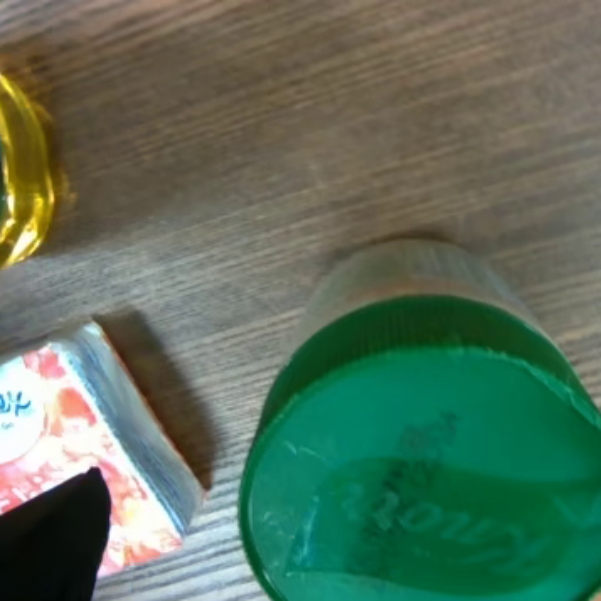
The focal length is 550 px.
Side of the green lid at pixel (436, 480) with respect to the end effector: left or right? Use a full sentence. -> With respect to the fingers, the green lid at pixel (436, 480) is located on the right.
